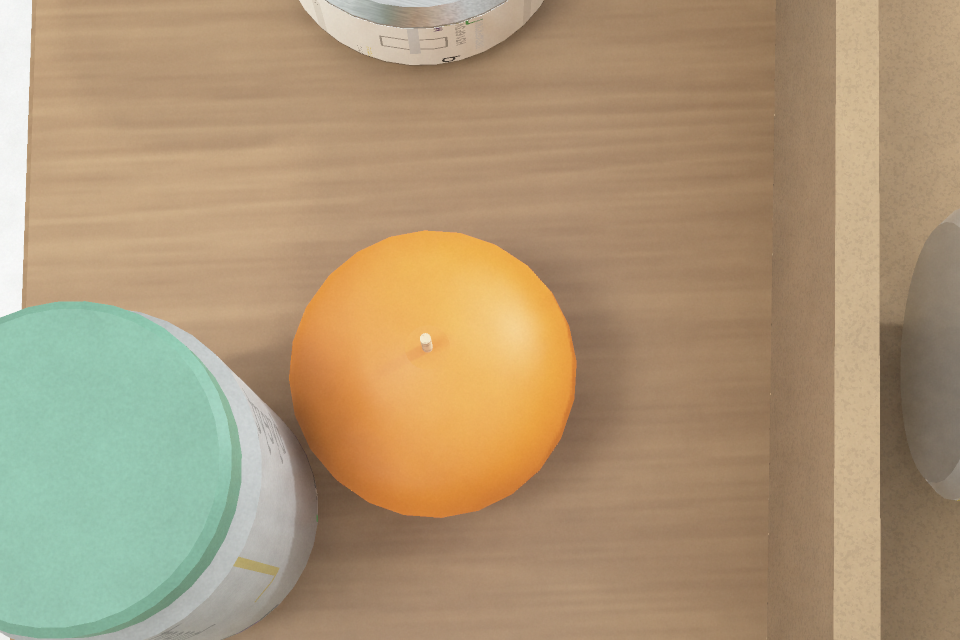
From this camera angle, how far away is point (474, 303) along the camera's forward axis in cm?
32.7

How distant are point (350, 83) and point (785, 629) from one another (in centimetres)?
19.8

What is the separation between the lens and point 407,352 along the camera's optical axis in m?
0.322

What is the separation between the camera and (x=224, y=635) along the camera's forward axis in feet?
1.167

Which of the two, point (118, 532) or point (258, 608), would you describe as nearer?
point (118, 532)

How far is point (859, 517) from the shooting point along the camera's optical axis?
30.6 cm

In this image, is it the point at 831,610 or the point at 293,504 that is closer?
the point at 831,610

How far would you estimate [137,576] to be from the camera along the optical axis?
10.23 inches

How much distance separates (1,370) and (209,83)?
16.3 centimetres

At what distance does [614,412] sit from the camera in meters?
0.387

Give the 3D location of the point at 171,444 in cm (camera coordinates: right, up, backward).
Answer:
(-5.9, -2.4, -26.5)

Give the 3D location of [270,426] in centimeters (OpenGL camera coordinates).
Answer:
(-4.8, -2.4, -31.3)

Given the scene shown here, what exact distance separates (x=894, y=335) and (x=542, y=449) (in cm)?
11.6

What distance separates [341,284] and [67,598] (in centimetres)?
10.8

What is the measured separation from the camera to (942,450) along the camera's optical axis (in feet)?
1.120

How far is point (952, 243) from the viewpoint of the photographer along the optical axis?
34.3cm
